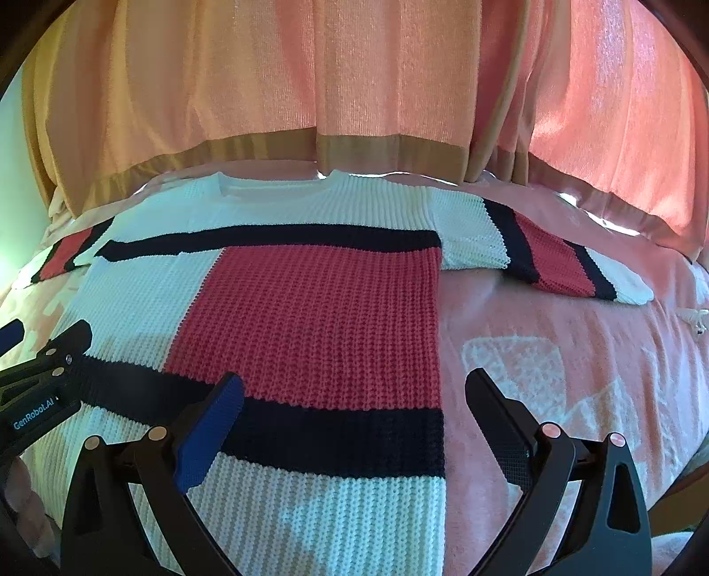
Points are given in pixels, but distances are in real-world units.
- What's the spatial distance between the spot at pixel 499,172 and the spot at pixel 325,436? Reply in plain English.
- About 55.7 cm, straight-line.
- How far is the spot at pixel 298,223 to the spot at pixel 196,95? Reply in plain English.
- Just about 34.8 cm.
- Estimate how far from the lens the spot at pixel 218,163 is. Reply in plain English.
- Maybe 45.5 cm.
